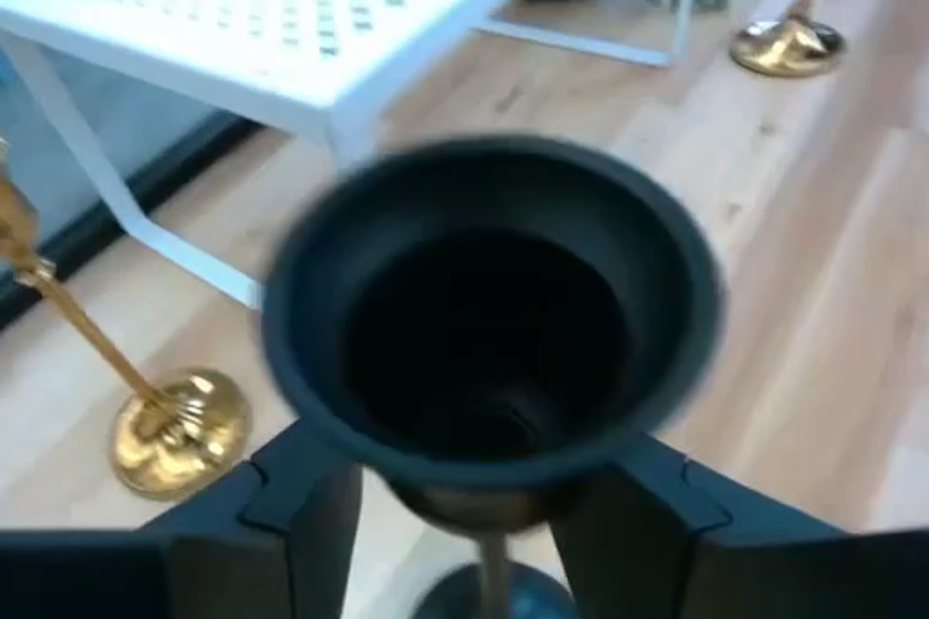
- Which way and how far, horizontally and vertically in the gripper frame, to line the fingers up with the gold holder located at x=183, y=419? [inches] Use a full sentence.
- To line the gripper up with the gold holder located at x=183, y=419 in its own frame, it should move 4.2 in to the left and 3.1 in down.
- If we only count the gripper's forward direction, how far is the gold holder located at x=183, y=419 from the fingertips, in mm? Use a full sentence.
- Projected onto the approach axis, the distance from the fingertips to the gold holder located at x=183, y=419 comes to 136 mm.
